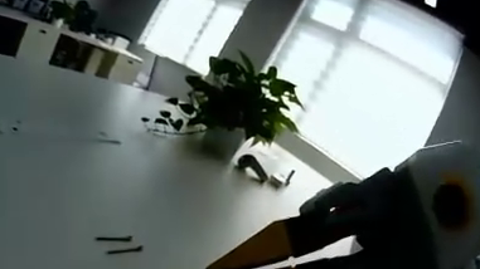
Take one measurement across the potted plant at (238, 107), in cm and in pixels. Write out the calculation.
True size ≈ 39.5 cm
Edge pixels: (186, 81), (283, 130)
Size in the image = √((283 − 186)² + (130 − 81)²) = 109 px
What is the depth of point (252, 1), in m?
2.69
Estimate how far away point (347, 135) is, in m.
2.20
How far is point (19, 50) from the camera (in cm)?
200.4
